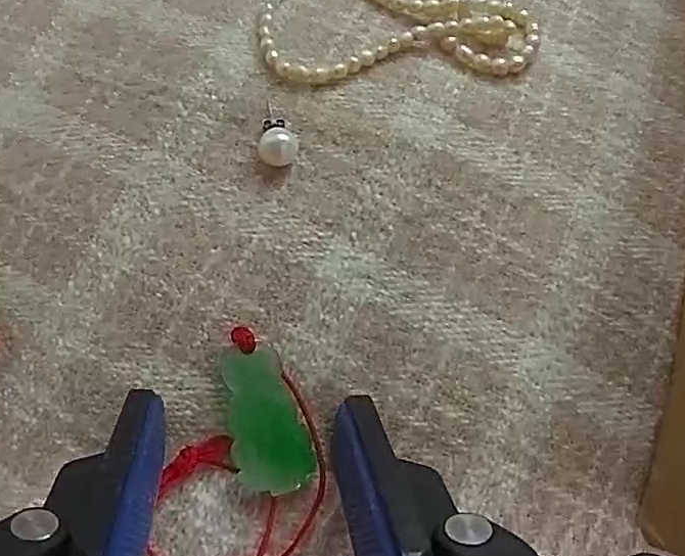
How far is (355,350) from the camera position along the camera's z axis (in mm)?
129

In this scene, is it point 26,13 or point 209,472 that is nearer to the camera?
point 209,472

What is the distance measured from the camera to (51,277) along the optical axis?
12.8 centimetres

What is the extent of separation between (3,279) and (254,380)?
2.42 inches

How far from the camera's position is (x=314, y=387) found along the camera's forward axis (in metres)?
0.13

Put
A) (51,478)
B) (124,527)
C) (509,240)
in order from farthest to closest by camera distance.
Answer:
(509,240)
(51,478)
(124,527)

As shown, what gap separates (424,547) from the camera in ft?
0.26

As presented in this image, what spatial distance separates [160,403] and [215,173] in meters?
0.05

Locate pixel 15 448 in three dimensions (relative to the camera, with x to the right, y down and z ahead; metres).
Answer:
(-0.067, 0.037, 0.116)

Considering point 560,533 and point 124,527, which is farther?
point 560,533

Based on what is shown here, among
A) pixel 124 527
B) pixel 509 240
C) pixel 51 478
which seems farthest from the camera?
pixel 509 240

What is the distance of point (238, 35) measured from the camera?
150 mm

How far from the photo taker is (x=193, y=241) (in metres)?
0.13

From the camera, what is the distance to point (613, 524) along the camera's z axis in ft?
0.40

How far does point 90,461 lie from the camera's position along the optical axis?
3.50 inches

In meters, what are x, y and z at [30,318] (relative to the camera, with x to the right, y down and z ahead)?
(-0.067, 0.009, 0.124)

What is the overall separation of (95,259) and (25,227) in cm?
2.0

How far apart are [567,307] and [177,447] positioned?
8.9 centimetres

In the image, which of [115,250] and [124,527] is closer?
[124,527]

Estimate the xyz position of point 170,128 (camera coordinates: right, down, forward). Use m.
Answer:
(-0.040, -0.035, 0.140)

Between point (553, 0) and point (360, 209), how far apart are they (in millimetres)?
91

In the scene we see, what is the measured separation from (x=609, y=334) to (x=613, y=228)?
0.085ft

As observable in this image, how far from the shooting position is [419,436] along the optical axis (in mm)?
124
